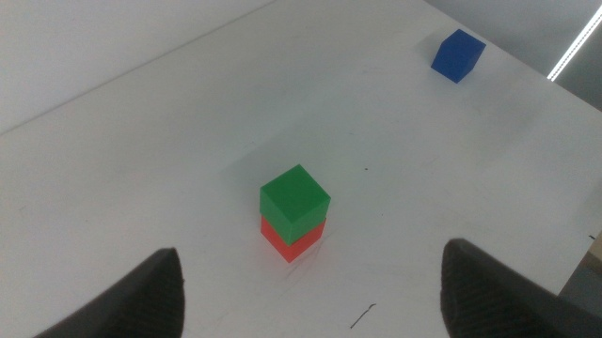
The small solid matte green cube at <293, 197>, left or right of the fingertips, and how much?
left 11 mm

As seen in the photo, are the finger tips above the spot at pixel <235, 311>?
yes

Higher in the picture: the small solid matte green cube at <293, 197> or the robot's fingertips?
the small solid matte green cube at <293, 197>

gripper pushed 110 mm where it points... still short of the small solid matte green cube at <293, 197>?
yes

